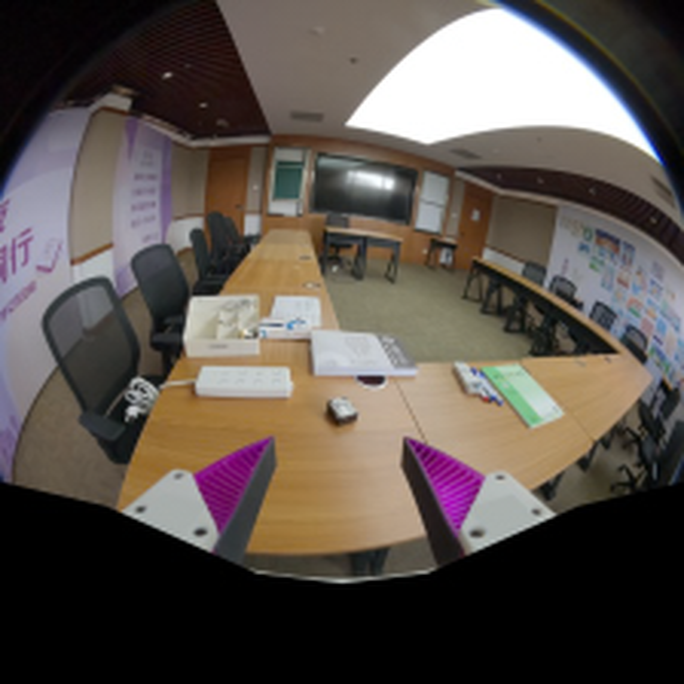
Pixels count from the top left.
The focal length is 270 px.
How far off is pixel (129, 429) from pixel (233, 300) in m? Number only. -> 0.51
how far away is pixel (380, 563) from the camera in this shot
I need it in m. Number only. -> 0.75
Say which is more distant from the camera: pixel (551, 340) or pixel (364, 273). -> pixel (364, 273)
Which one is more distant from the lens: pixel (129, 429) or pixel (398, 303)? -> pixel (398, 303)
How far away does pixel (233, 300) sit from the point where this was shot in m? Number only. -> 0.75
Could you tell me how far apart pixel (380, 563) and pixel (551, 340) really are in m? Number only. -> 3.44
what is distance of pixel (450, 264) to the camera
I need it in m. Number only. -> 6.37
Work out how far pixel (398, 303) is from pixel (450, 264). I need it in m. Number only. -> 3.80
